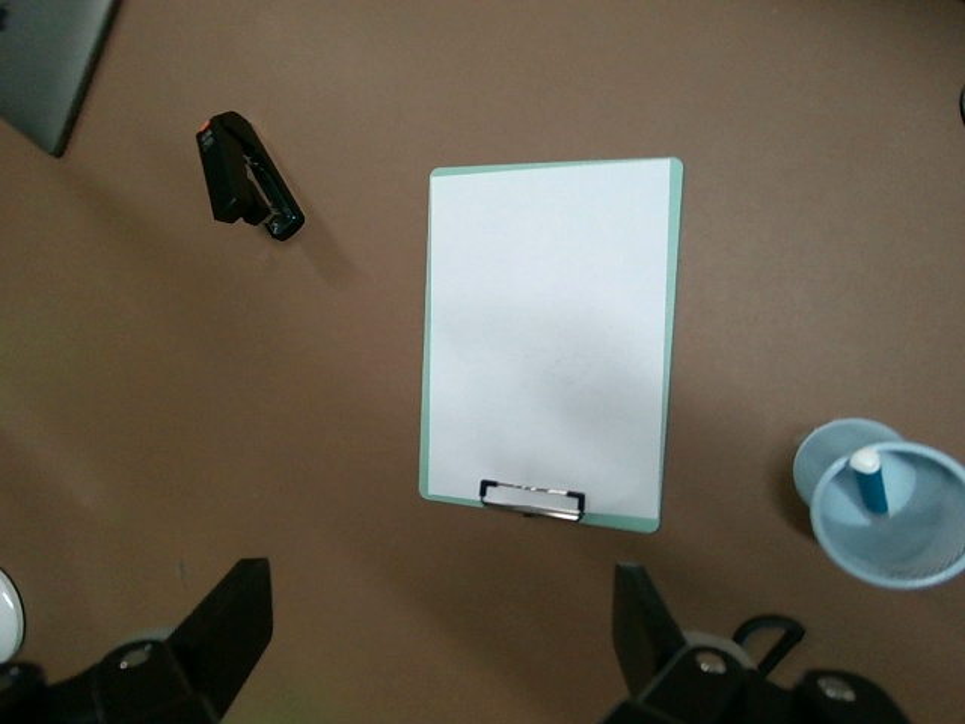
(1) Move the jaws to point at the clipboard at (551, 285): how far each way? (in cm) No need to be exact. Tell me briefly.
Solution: Adjust 7 centimetres right and 9 centimetres up.
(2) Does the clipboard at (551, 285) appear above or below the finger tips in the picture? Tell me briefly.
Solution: The clipboard at (551, 285) appears above the finger tips in the picture.
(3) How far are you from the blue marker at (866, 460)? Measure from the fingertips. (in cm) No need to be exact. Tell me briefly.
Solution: About 29 centimetres.
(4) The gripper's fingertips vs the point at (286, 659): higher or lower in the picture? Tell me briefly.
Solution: The gripper's fingertips are higher in the picture.
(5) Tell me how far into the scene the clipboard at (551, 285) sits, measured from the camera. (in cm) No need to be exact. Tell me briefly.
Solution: Its depth is about 51 centimetres.
